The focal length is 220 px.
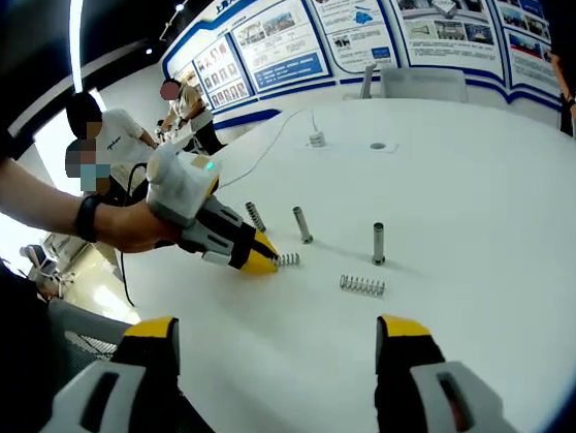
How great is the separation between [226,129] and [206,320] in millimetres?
3920

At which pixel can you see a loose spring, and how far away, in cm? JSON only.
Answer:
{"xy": [362, 284], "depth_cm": 22.6}

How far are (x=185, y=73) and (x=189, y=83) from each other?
0.754 ft

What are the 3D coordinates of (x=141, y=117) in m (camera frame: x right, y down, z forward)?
(-3.097, -2.143, 3.525)

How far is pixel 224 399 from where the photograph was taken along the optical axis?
159mm

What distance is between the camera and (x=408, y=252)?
9.43 inches

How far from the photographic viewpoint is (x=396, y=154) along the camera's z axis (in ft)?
1.40

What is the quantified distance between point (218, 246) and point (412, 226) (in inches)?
10.03

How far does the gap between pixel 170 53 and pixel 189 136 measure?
2.96 meters

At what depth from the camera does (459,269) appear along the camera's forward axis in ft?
0.63

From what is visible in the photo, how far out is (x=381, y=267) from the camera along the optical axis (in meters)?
0.24

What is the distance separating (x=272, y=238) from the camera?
0.34 meters

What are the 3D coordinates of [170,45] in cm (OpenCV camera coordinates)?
(-227.3, -340.9, 283.7)

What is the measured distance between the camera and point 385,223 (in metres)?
0.29

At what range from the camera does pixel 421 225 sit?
263 millimetres

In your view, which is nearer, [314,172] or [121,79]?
[314,172]

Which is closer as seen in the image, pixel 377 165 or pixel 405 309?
pixel 405 309

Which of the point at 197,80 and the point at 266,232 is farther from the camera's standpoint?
the point at 197,80
